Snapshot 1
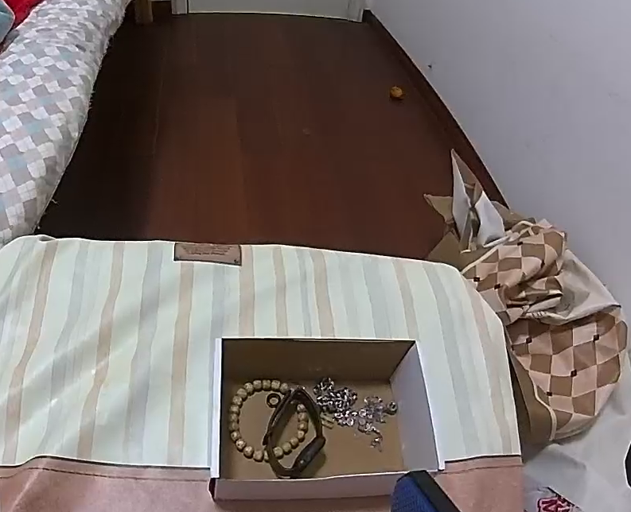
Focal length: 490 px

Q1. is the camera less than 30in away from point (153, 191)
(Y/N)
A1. N

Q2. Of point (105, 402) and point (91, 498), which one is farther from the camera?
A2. point (105, 402)

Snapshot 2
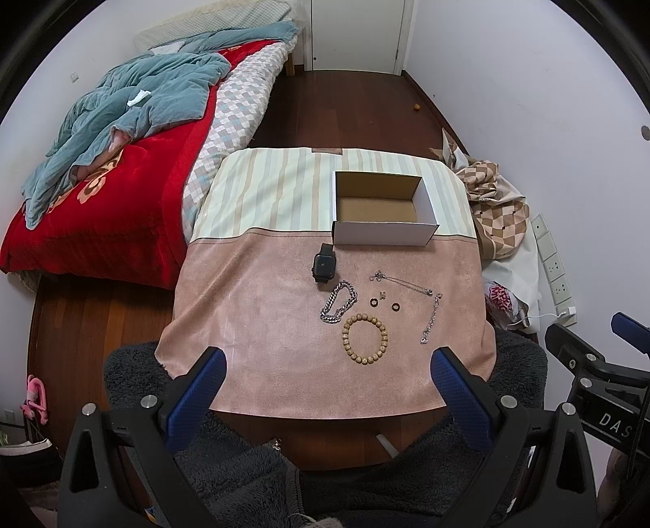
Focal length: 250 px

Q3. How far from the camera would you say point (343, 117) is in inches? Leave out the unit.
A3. 54

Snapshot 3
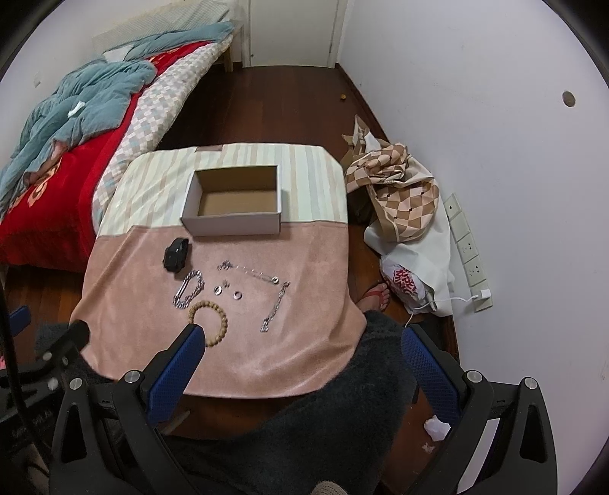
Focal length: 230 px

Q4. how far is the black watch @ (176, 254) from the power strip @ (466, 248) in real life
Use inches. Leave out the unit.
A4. 35

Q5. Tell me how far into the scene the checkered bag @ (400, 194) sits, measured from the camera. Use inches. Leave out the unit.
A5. 33

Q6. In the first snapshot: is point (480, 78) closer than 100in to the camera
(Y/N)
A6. Y

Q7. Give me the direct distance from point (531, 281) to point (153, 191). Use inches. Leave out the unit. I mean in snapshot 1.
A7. 37

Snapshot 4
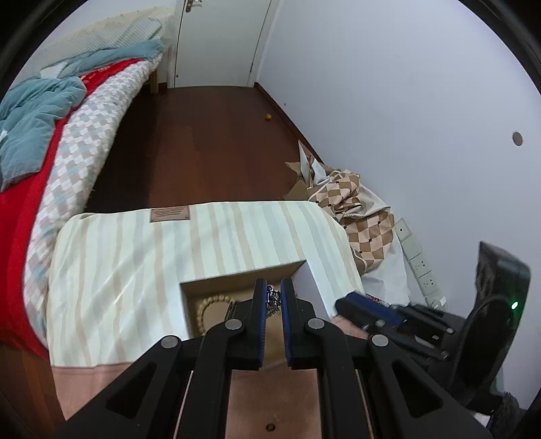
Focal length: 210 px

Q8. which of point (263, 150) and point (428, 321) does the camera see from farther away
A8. point (263, 150)

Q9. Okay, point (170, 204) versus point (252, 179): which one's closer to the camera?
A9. point (170, 204)

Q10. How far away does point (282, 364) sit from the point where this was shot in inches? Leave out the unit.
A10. 10

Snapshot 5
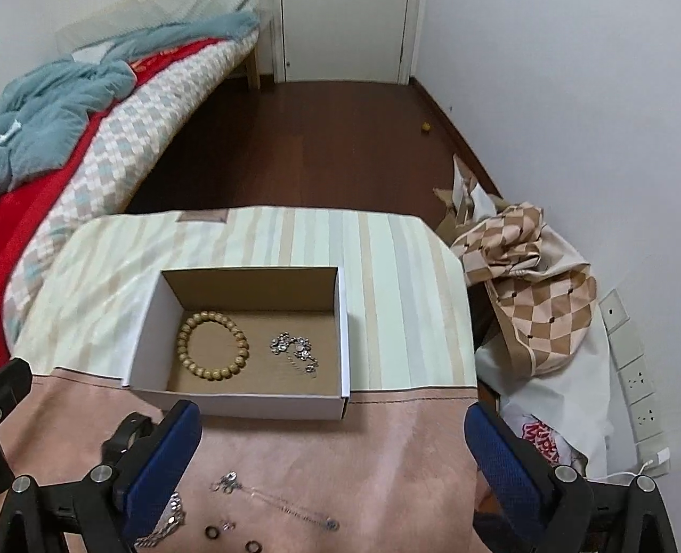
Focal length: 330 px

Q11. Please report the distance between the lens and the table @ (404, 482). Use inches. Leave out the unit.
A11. 9

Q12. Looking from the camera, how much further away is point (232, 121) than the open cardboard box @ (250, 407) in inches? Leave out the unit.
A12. 53

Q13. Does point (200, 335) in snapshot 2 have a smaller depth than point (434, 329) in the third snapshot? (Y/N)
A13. Y

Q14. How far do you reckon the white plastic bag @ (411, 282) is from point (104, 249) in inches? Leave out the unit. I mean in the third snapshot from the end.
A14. 35

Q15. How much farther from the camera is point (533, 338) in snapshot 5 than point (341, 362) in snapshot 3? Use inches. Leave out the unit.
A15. 9

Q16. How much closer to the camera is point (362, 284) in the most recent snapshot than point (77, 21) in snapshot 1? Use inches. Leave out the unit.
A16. 22

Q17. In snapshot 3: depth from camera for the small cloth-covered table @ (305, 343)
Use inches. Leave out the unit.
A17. 14

